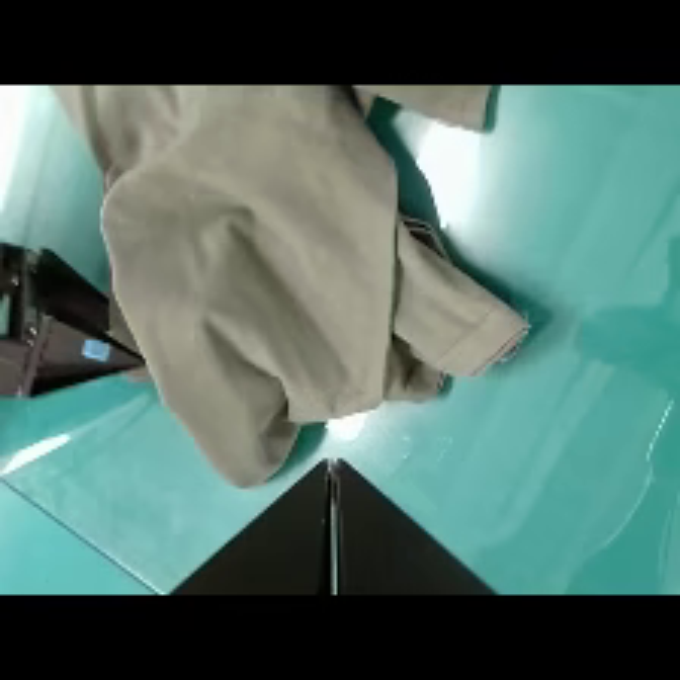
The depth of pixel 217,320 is 0.417 meters.
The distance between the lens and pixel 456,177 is 0.406 meters.
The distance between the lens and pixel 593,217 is 0.380 meters.
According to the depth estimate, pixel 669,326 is 0.373 meters from the camera.
